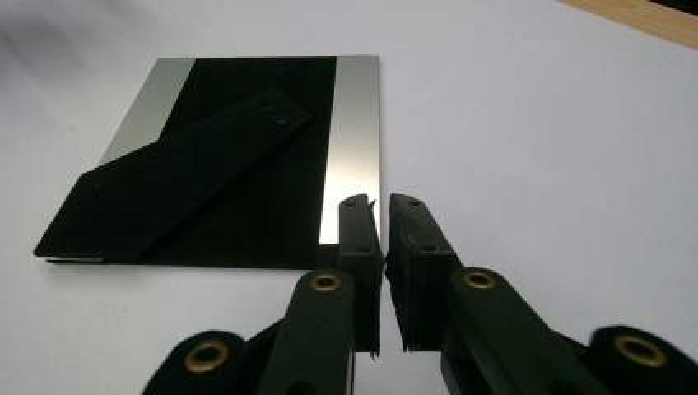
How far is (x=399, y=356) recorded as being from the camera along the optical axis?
0.476 feet

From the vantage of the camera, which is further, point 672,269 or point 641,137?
point 641,137

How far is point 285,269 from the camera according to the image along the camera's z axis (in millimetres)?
165

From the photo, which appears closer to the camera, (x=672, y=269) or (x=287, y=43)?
(x=672, y=269)

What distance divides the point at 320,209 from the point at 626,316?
0.14 meters

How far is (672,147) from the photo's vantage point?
20.3cm

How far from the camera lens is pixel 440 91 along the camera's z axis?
0.23 metres

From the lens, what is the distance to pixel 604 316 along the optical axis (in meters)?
0.15

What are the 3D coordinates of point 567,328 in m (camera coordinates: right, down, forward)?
(0.092, 0.056, 0.150)

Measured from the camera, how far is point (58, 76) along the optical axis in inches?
9.63

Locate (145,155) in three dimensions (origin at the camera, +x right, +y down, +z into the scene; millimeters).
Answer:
(-110, -22, 194)

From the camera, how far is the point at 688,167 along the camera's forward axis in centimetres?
19.5

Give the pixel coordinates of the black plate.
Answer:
(247, 148)

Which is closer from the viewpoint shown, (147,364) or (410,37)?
(147,364)

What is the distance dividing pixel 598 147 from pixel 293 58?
198 millimetres

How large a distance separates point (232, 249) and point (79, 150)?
0.396 ft

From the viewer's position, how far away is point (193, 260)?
0.17 metres

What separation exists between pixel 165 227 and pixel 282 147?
7.4 cm
